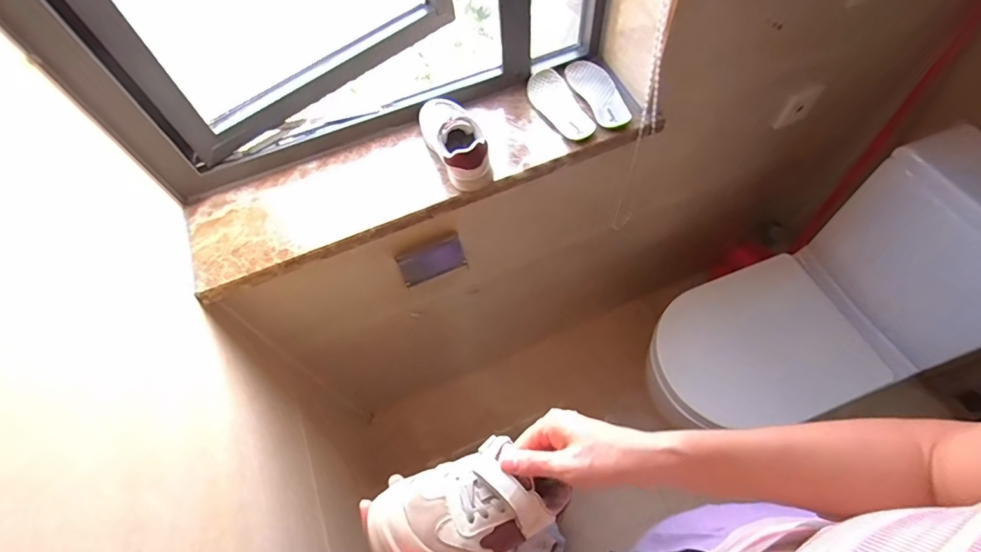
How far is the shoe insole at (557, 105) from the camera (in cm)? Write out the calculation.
Edge pixels: (535, 73), (582, 141)
Actual size ~ 14.6 cm
Apparent size = sqrt((582 - 535)**2 + (141 - 73)**2) = 83 px
Focal length ~ 450 px
Distance = focal length * actual size / apparent size = 450 * 14.6 / 83 = 79.2 cm
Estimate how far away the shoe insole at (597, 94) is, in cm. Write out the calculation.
Edge pixels: (575, 61), (623, 127)
Actual size ~ 14.6 cm
Apparent size = sqrt((623 - 575)**2 + (127 - 61)**2) = 82 px
Distance = focal length * actual size / apparent size = 450 * 14.6 / 82 = 80.1 cm
